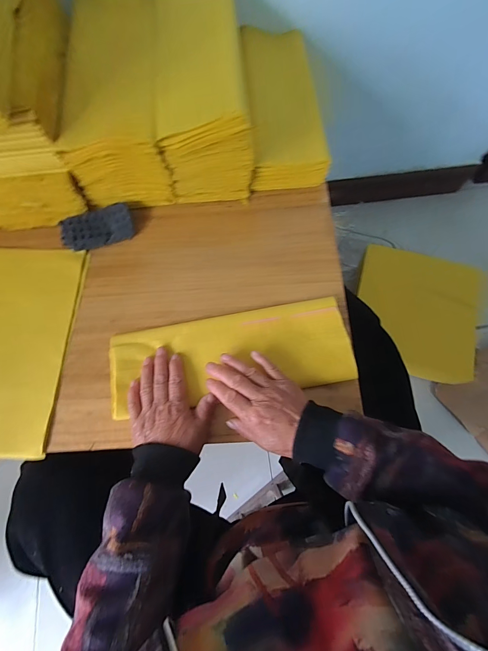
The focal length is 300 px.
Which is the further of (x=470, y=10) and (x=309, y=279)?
(x=470, y=10)

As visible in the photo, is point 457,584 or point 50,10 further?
point 50,10

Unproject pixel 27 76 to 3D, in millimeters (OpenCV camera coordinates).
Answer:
(-270, -310, 378)

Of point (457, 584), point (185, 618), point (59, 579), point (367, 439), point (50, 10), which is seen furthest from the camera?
point (50, 10)

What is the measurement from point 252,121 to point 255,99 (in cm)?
4.8

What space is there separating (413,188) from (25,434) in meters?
1.204

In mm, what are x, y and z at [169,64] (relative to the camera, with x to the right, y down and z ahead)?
(-104, -364, 424)

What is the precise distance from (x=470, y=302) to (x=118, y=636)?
890 mm

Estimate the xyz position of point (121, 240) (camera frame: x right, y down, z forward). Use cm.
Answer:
(-19.3, -13.4, 47.9)

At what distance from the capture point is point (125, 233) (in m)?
0.480

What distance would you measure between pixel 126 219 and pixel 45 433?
12.85 inches

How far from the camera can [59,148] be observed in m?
0.394

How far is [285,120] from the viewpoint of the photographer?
468 mm

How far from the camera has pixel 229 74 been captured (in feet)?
1.299

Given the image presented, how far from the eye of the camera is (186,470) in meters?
0.356

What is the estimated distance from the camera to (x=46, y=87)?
1.335ft

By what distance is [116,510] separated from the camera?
0.303 metres

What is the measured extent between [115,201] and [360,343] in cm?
51.6

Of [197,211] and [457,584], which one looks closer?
[457,584]

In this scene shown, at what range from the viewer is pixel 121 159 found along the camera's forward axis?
409mm

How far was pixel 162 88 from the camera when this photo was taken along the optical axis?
0.414 metres

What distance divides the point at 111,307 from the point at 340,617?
0.420 metres

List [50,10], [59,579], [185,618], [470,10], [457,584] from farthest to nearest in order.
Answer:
[470,10] > [50,10] > [59,579] > [185,618] > [457,584]
